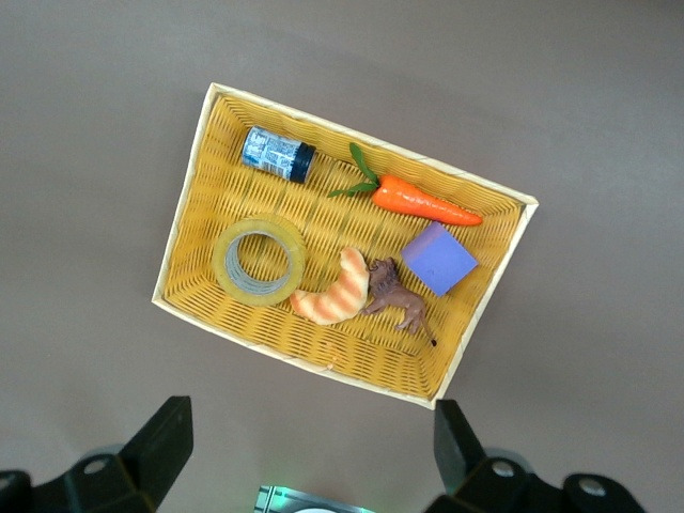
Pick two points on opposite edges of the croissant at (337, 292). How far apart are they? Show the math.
True size ≈ 10.1 cm
Endpoints: (308, 318), (366, 267)
Size in pixels = √((366 - 308)² + (318 - 267)²) = 77 px
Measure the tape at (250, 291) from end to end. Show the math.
True size ≈ 11.2 cm
Endpoints: (213, 259), (305, 259)
Size in pixels = 305 - 213 = 92 px
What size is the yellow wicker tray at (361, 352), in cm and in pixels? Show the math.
True size ≈ 38.1 cm
Endpoints: (181, 195), (485, 307)
Size in pixels = √((485 - 181)² + (307 - 195)²) = 324 px
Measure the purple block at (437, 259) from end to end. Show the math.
True size ≈ 7.2 cm
Endpoints: (417, 238), (458, 280)
Size in pixels = √((458 - 417)² + (280 - 238)²) = 59 px
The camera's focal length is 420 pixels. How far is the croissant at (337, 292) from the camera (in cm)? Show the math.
Distance from the camera = focal length · true size / size in pixels = 420 · 10.1 / 77 = 55.1 cm
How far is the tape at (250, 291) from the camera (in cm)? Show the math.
Distance from the camera = focal length · true size / size in pixels = 420 · 11.2 / 92 = 51.1 cm
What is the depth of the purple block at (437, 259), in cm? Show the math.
Distance from the camera = focal length · true size / size in pixels = 420 · 7.2 / 59 = 51.3 cm
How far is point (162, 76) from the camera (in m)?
0.509
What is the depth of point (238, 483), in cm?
63.9
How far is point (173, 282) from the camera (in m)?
0.521
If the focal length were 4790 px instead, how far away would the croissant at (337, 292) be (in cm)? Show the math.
Distance from the camera = focal length · true size / size in pixels = 4790 · 10.1 / 77 = 628.3 cm
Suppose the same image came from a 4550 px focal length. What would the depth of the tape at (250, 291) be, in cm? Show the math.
Distance from the camera = focal length · true size / size in pixels = 4550 · 11.2 / 92 = 553.9 cm
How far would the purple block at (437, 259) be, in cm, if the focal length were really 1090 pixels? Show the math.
Distance from the camera = focal length · true size / size in pixels = 1090 · 7.2 / 59 = 133.0 cm
